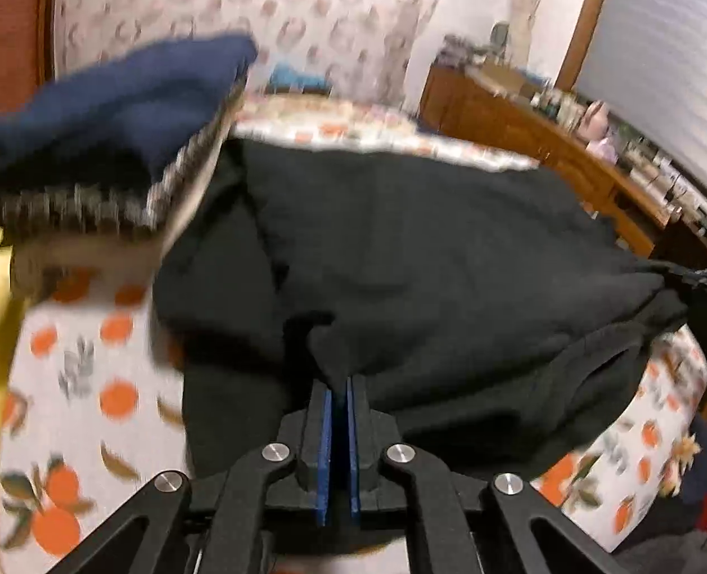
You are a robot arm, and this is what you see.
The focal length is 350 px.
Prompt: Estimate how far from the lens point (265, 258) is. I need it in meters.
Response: 0.193 meters

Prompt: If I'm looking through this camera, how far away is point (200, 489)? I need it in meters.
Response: 0.064 meters

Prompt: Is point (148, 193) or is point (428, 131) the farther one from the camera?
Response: point (428, 131)

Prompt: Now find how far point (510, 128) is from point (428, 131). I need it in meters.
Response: 0.500 meters

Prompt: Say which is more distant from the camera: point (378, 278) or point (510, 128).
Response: point (510, 128)

